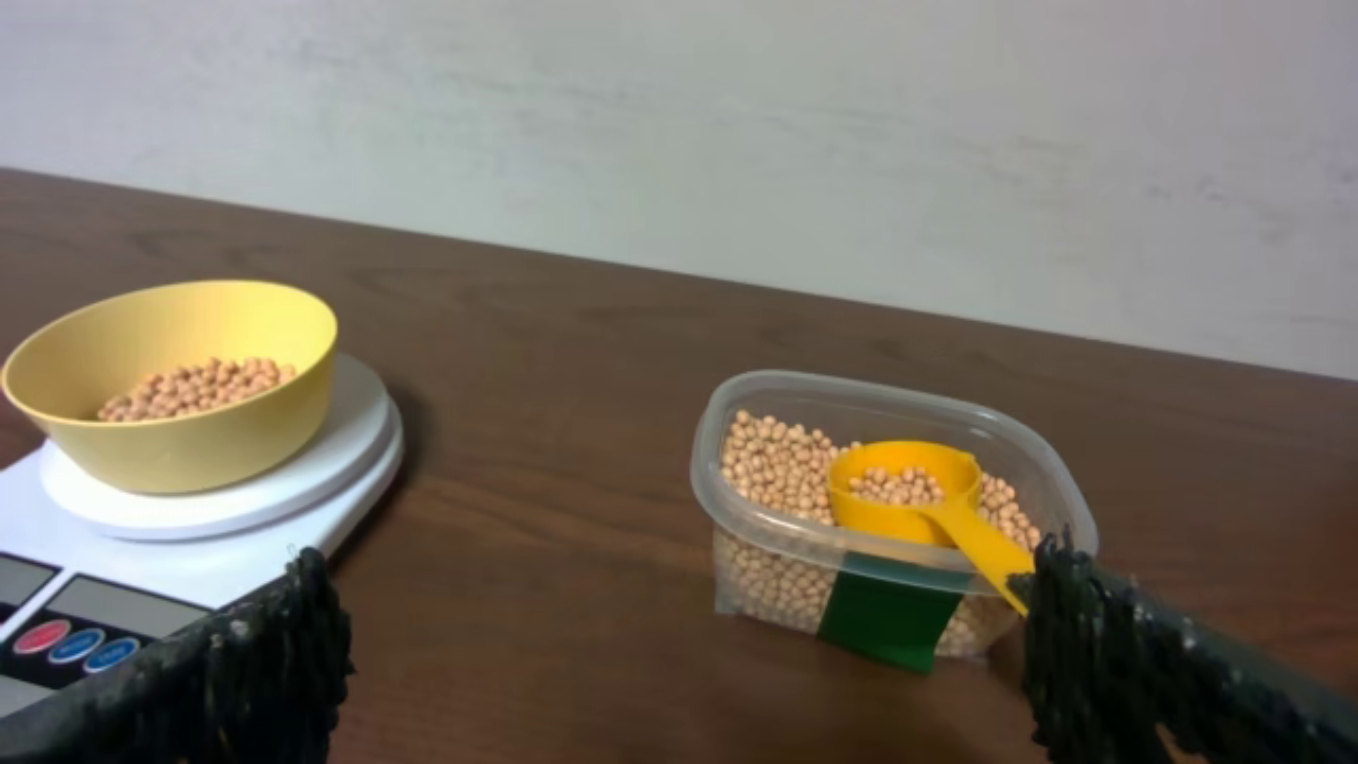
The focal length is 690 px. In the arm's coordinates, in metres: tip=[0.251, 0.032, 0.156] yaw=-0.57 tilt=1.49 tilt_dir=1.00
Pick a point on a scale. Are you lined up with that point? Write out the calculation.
Scale: pixel (124, 563)
Where the gripper would land if lowered straight down: below the picture
Error right in the picture: about -0.209 m
Error up in the picture: about 0.133 m
Picture right, in the arm's axes = (cos(yaw), sin(yaw)) = (cos(-0.57), sin(-0.57)) = (0.842, -0.540)
Picture up, in the arm's axes = (-sin(yaw), cos(yaw)) = (0.540, 0.842)
Move = error right * picture right + error up * picture up = -0.209 * (0.842, -0.540) + 0.133 * (0.540, 0.842) = (-0.104, 0.225) m
Goal = tip + move = (0.251, 0.032) + (-0.104, 0.225) = (0.147, 0.257) m
Distance to move = sqrt((-0.104)^2 + 0.225^2) = 0.248 m
Lined up (within 0.02 m)? 0.248 >= 0.02, so no
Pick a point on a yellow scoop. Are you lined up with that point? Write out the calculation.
Yellow scoop: pixel (936, 523)
Where the gripper would land if lowered straight down: below the picture
Error right in the picture: about 0.109 m
Error up in the picture: about 0.143 m
Picture right, in the arm's axes = (cos(yaw), sin(yaw)) = (cos(-0.57), sin(-0.57)) = (0.842, -0.540)
Picture up, in the arm's axes = (-sin(yaw), cos(yaw)) = (0.540, 0.842)
Move = error right * picture right + error up * picture up = 0.109 * (0.842, -0.540) + 0.143 * (0.540, 0.842) = (0.169, 0.062) m
Goal = tip + move = (0.251, 0.032) + (0.169, 0.062) = (0.420, 0.094) m
Distance to move = sqrt(0.169^2 + 0.062^2) = 0.180 m
Lined up (within 0.02 m)? 0.180 >= 0.02, so no
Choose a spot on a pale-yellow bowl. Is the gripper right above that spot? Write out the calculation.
Pale-yellow bowl: pixel (162, 327)
Where the gripper would land if lowered straight down: below the picture
Error right in the picture: about -0.237 m
Error up in the picture: about 0.225 m
Picture right, in the arm's axes = (cos(yaw), sin(yaw)) = (cos(-0.57), sin(-0.57)) = (0.842, -0.540)
Picture up, in the arm's axes = (-sin(yaw), cos(yaw)) = (0.540, 0.842)
Move = error right * picture right + error up * picture up = -0.237 * (0.842, -0.540) + 0.225 * (0.540, 0.842) = (-0.078, 0.317) m
Goal = tip + move = (0.251, 0.032) + (-0.078, 0.317) = (0.173, 0.349) m
Distance to move = sqrt((-0.078)^2 + 0.317^2) = 0.326 m
Lined up (within 0.02 m)? 0.326 >= 0.02, so no
